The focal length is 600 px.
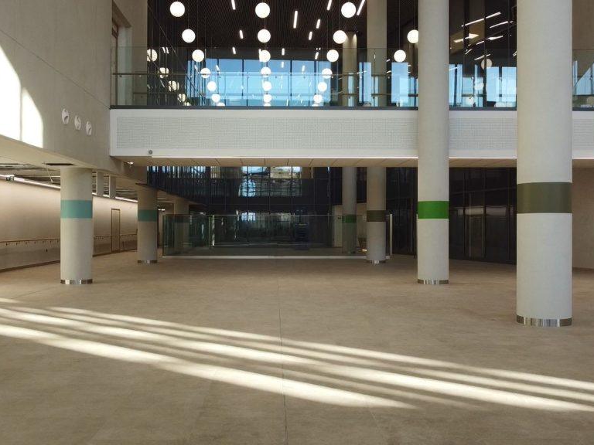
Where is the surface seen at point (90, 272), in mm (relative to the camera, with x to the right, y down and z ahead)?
(-5958, 1442, 17257)

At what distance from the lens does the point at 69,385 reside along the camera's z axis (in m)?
6.17

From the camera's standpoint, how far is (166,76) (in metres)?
18.7

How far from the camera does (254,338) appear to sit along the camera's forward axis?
28.8 feet

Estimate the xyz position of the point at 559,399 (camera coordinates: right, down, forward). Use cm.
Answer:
(249, 168, 576)

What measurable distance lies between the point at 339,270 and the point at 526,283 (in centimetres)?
1238

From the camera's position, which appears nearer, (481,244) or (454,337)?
(454,337)

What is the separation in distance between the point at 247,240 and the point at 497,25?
15.7 meters

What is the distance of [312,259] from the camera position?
96.6ft

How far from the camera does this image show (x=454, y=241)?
97.1 ft

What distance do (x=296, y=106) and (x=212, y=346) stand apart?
11.5 metres

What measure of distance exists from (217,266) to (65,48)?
12.2 meters

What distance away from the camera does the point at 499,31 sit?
25927mm

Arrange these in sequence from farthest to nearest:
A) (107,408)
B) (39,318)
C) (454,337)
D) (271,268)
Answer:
(271,268) → (39,318) → (454,337) → (107,408)

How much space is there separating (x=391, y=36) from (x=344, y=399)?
3077 cm

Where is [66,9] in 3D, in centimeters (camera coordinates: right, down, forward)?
(-547, -505, 1413)

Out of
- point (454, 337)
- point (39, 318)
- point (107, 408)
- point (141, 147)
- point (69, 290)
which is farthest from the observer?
point (141, 147)

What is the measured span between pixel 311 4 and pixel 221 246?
12551mm

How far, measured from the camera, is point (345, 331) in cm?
940

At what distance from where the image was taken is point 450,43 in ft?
95.1

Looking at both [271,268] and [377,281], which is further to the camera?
[271,268]

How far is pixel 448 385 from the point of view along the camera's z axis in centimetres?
628

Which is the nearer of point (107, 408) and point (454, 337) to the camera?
point (107, 408)
